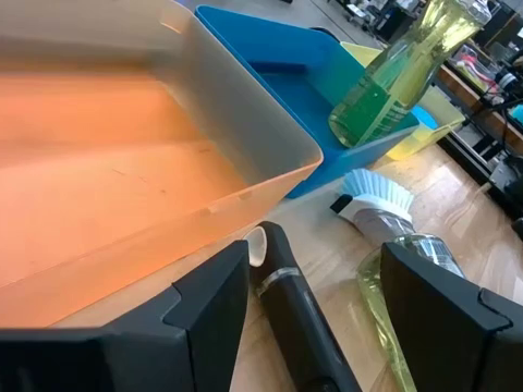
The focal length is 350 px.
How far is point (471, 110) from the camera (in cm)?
151.0
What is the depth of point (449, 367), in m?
0.07
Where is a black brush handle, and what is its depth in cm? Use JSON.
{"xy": [303, 317], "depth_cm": 19.9}
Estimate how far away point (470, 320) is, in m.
0.06
